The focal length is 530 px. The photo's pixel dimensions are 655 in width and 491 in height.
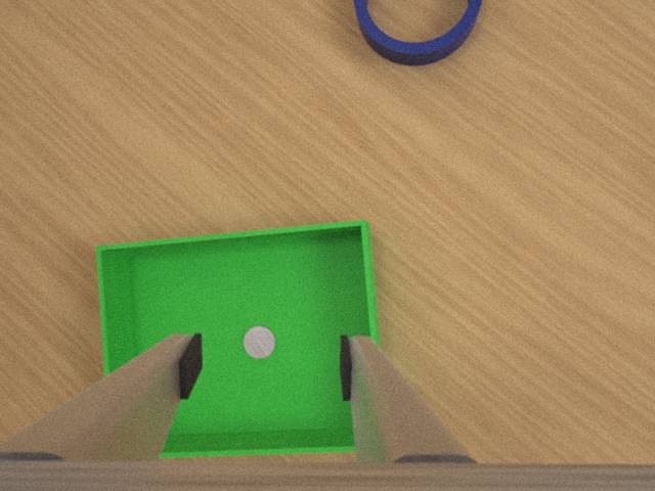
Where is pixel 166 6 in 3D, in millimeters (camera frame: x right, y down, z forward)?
(-132, -196, 436)

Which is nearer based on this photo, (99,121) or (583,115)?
(583,115)

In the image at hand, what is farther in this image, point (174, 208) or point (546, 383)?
point (174, 208)

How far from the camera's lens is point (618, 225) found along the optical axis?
1.249ft

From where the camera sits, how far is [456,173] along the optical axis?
15.68 inches

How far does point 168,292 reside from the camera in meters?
0.426

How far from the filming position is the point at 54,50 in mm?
450

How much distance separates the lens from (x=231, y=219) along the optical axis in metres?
0.423

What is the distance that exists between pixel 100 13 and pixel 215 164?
0.164 m

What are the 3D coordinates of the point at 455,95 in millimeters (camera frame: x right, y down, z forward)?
(97, -113, 400)

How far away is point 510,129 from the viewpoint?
1.291 feet

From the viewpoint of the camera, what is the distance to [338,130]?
16.24 inches

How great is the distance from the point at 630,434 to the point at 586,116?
22.9cm

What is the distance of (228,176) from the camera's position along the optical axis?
424mm

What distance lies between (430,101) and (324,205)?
112 mm

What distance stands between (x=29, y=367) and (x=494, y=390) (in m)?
0.377
